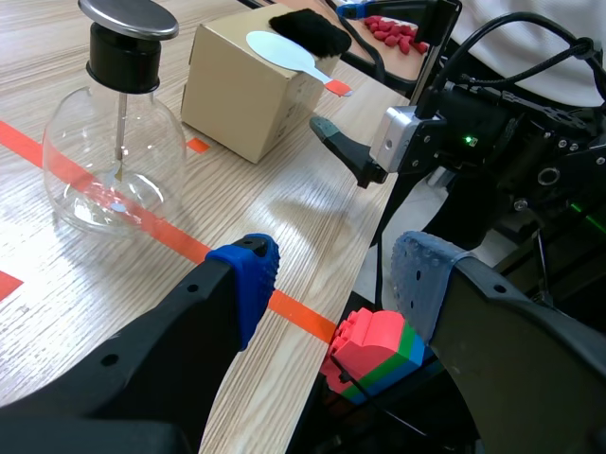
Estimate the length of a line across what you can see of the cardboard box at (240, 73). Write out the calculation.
Actual size ≈ 12.8 cm
Edge pixels: (218, 20), (271, 147)
Apparent size = √((271 - 218)² + (147 - 20)²) = 138 px
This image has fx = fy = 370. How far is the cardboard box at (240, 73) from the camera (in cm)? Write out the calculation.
Distance from the camera = focal length × actual size / apparent size = 370 × 12.8 / 138 = 34.3 cm
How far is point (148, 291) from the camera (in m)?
0.265
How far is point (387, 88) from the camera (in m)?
0.675
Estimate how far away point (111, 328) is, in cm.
24.0
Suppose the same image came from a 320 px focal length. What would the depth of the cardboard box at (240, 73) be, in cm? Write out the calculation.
Distance from the camera = focal length × actual size / apparent size = 320 × 12.8 / 138 = 29.7 cm
